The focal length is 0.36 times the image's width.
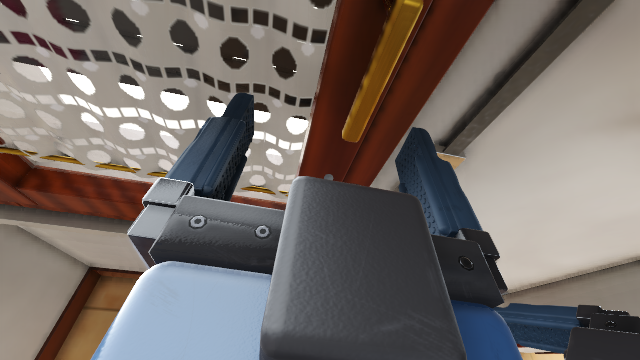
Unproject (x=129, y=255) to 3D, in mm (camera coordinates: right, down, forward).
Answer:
(-628, 249, 814)

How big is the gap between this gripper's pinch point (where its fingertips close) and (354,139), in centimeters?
8.2

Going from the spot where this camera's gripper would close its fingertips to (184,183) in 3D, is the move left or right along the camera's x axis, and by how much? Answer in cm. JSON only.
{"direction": "left", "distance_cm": 5.4}

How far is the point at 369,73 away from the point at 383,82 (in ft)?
0.04

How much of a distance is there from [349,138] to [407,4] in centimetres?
11.1

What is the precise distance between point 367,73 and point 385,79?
0.56 inches

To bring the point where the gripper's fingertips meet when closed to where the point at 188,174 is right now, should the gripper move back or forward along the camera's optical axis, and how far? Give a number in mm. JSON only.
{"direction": "back", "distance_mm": 65}

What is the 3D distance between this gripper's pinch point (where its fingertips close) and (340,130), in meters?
0.14

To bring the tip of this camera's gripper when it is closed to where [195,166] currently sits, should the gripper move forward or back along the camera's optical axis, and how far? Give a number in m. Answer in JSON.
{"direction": "back", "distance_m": 0.061}

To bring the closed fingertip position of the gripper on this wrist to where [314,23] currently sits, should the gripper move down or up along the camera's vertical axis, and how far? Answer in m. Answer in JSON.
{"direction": "up", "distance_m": 0.088}

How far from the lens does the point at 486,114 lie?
0.945 feet

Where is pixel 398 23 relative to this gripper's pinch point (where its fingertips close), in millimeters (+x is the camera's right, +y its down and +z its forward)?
(42, -66, -2)

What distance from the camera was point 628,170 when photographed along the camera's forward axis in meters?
0.37

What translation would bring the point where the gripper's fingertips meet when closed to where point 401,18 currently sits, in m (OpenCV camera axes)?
(0.043, -0.067, -0.005)

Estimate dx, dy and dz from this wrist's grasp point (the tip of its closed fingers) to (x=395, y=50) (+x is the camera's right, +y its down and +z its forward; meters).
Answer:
(0.044, -0.056, 0.011)

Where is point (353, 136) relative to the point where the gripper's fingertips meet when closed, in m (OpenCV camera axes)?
(0.025, -0.009, 0.075)

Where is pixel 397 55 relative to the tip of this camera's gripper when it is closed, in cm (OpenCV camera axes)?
(4.6, -5.4, 1.4)

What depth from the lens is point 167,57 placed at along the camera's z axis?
219 mm

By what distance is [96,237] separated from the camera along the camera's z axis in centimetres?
69.8

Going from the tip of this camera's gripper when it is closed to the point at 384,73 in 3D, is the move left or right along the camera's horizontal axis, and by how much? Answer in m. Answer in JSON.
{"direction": "right", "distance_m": 0.040}
